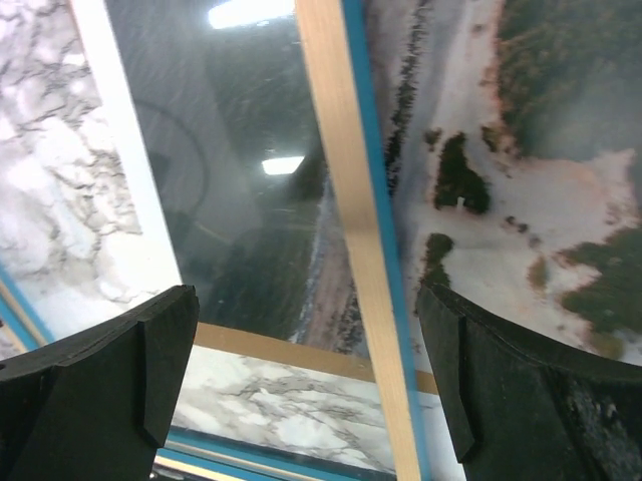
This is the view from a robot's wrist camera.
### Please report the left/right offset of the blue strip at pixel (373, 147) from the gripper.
right: 25 millimetres

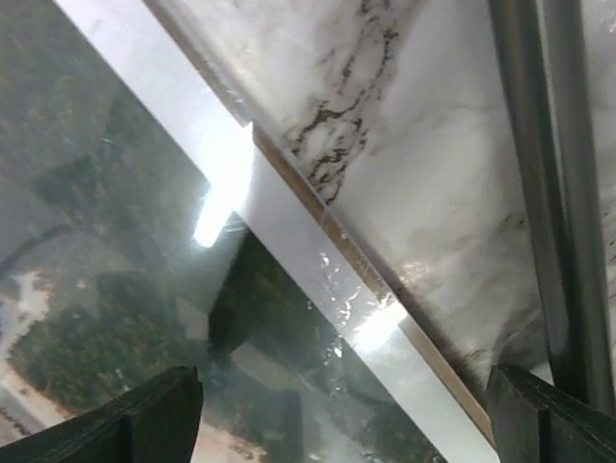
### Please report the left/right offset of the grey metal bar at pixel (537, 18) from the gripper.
right: 36 millimetres

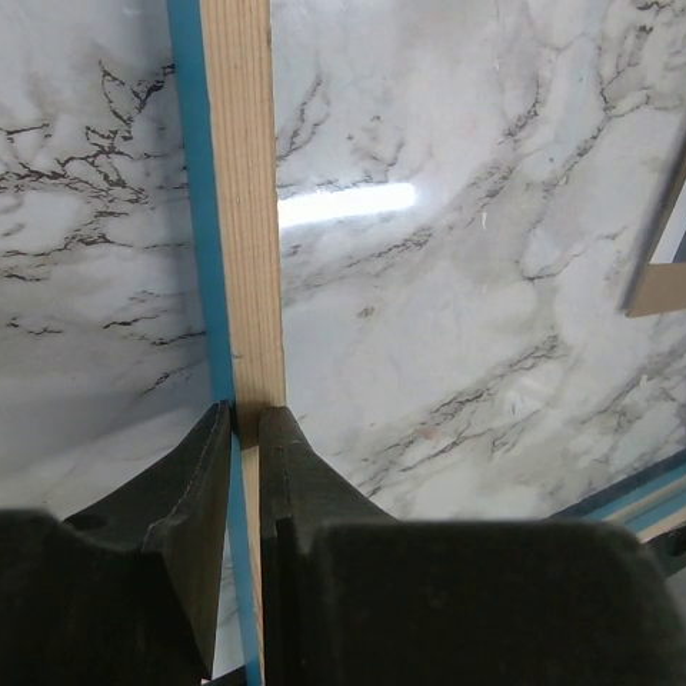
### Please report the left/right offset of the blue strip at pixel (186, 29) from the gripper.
left: 11 millimetres

